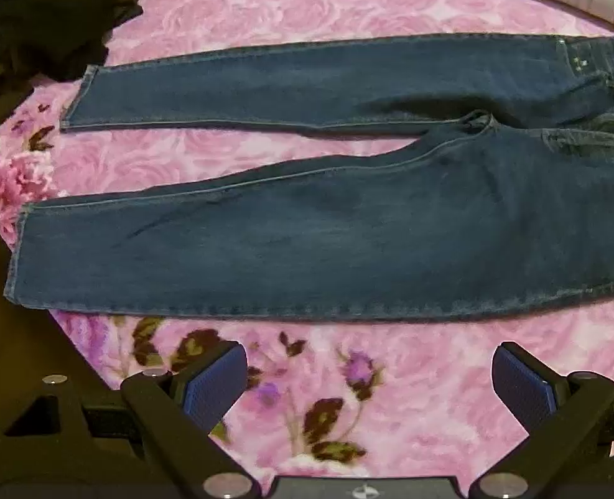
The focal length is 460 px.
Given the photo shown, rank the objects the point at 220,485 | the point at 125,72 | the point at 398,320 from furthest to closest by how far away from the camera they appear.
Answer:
1. the point at 125,72
2. the point at 398,320
3. the point at 220,485

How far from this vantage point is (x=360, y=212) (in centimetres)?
52.3

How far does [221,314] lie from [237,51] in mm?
452

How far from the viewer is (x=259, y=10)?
2.552ft

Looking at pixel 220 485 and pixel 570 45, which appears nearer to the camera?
pixel 220 485

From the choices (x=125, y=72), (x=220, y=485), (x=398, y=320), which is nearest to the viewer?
(x=220, y=485)

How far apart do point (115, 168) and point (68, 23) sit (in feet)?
1.200

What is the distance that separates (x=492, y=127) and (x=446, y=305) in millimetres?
263

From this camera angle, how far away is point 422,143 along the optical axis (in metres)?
0.563

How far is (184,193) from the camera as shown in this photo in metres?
0.563

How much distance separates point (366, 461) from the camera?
0.381 metres

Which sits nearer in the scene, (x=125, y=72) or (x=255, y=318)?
(x=255, y=318)

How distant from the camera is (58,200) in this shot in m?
0.577

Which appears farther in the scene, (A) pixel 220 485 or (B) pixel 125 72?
(B) pixel 125 72

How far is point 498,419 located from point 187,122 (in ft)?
1.780

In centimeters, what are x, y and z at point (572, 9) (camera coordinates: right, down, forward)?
(48.6, -45.7, 68.2)

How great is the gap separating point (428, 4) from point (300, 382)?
67.9 centimetres

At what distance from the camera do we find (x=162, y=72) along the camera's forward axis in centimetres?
69.9

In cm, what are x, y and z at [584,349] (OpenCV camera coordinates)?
(28.1, 10.5, 40.6)

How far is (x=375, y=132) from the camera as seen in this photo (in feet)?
1.920

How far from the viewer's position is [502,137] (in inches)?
21.55

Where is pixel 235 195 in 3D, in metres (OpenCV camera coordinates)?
(-0.087, -0.064, 0.553)

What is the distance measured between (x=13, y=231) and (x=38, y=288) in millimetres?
128
